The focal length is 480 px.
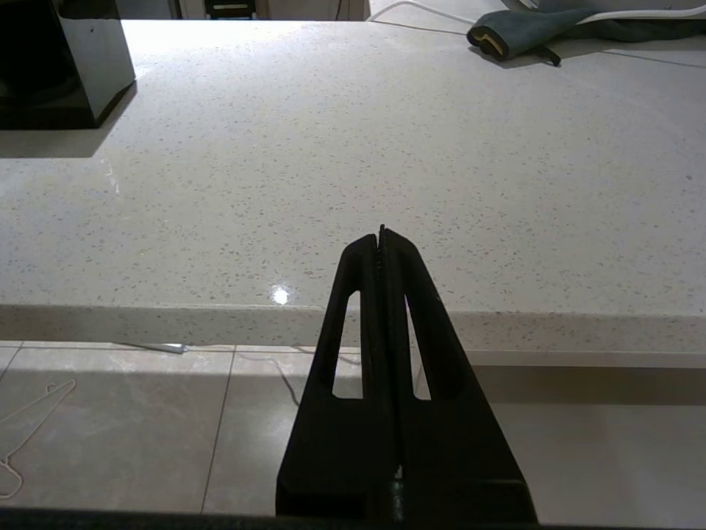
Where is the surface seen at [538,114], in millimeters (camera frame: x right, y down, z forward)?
(179, -145, 463)

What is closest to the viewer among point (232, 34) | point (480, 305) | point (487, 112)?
point (480, 305)

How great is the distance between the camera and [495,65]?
0.54 meters

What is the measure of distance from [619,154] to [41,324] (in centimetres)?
45.9

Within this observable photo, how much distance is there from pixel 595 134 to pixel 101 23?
47.8 cm

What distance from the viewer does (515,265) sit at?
0.31m

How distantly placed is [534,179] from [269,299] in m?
0.23

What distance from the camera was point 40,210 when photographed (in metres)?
0.34

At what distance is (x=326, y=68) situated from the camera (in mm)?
529

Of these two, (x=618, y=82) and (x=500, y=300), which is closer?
(x=500, y=300)

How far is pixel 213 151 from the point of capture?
403 millimetres

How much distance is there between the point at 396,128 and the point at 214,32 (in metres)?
0.32

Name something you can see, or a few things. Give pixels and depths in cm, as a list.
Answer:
- counter (382, 148): 41.3 cm

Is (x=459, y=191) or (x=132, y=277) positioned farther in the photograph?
(x=459, y=191)

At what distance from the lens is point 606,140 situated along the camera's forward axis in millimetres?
431

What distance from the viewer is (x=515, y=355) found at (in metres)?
0.30

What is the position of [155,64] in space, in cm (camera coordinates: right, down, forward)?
(-22.3, -22.6, 53.1)

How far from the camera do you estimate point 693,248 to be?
32.9 centimetres
